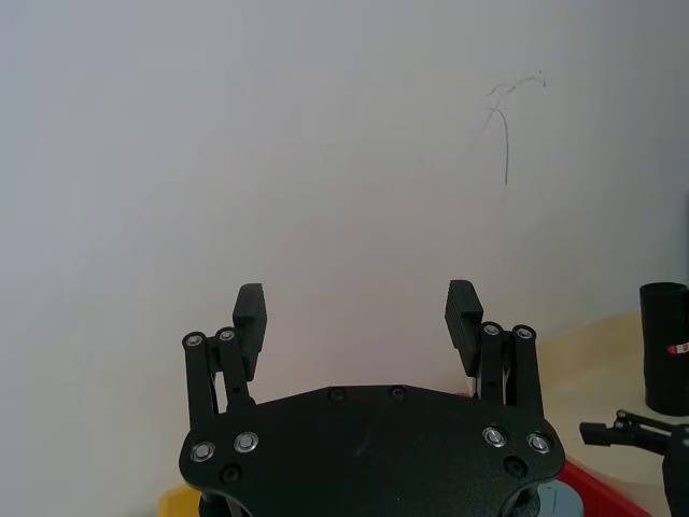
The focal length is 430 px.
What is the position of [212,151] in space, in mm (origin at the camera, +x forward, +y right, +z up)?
(455, -141, 117)

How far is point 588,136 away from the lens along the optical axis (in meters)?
0.659

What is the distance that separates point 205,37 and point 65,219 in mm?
231

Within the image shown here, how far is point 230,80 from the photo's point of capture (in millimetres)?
450

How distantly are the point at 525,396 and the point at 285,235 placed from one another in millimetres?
401

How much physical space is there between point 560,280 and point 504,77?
1.090 ft

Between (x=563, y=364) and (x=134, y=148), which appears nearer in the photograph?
(x=134, y=148)

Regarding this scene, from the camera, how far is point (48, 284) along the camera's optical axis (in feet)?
1.361

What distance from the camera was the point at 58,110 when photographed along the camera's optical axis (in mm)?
394

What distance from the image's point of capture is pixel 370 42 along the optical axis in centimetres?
50.3

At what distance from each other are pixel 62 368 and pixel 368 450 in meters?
0.440

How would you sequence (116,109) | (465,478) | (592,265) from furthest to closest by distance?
(592,265)
(116,109)
(465,478)

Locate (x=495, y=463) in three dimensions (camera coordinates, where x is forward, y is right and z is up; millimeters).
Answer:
(100, 36, -48)

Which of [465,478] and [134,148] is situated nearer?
[465,478]

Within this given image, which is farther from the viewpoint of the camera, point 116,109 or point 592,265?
point 592,265

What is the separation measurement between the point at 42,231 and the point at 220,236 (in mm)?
168

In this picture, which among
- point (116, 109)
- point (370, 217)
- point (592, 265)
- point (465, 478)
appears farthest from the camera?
point (592, 265)

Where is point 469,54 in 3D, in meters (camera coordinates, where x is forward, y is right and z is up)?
(0.558, 0.167, 0.272)

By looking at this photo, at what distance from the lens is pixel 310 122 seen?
49.1 centimetres

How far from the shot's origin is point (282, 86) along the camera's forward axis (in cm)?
47.2

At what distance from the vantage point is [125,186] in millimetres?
428

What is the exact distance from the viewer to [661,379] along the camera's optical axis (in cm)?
49.4

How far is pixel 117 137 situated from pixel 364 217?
28.9 cm
